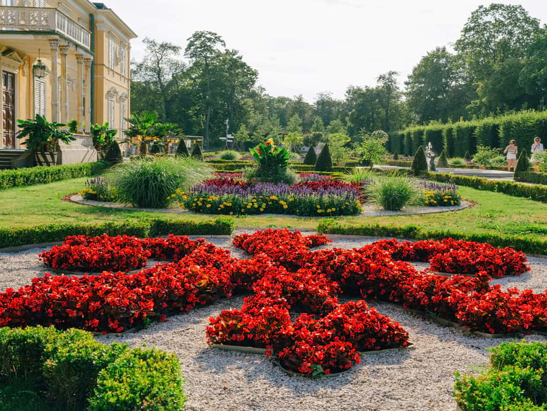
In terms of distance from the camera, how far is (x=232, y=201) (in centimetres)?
1132

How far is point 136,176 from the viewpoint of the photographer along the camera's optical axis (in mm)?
11304

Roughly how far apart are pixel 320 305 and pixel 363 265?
0.92 metres

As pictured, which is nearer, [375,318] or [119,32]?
[375,318]

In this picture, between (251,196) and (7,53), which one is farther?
(7,53)

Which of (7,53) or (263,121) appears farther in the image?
(263,121)

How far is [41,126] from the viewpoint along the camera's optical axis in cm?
1772

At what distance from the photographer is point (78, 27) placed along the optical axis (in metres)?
22.9

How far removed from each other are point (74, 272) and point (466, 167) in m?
30.9

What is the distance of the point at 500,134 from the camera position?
34079 mm

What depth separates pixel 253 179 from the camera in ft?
46.5

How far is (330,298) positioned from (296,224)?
16.3ft

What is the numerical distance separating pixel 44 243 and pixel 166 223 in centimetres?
184

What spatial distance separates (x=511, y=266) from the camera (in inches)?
250

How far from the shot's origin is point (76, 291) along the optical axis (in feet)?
14.7

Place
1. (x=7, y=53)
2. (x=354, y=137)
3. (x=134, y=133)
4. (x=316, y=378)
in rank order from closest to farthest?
1. (x=316, y=378)
2. (x=7, y=53)
3. (x=134, y=133)
4. (x=354, y=137)

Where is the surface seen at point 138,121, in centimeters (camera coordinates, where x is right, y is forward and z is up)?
(-633, 2445, 396)

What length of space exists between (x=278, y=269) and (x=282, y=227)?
384 cm

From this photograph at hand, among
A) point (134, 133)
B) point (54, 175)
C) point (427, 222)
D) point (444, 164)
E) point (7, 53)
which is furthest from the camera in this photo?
point (444, 164)

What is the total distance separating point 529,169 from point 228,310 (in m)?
20.4

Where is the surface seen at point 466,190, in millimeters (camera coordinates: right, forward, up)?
(6114, 16616, 459)

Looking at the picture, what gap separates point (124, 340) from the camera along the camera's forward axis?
13.5 ft

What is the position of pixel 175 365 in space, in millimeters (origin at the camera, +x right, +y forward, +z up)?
(-577, 3061, -939)
